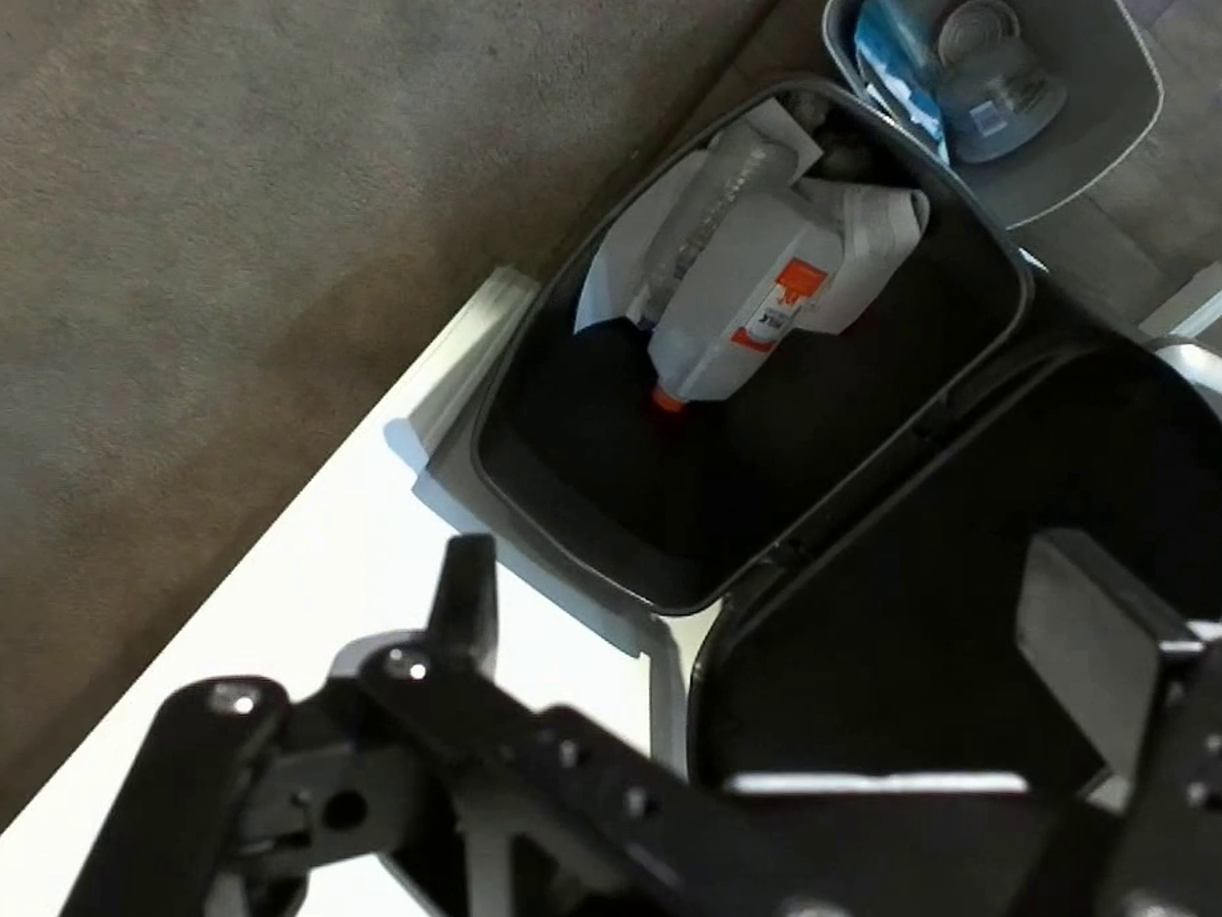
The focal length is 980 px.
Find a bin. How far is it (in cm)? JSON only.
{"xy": [742, 504], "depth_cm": 85.1}
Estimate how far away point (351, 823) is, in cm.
11.5
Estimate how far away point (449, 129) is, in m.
1.20
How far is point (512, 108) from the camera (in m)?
1.18
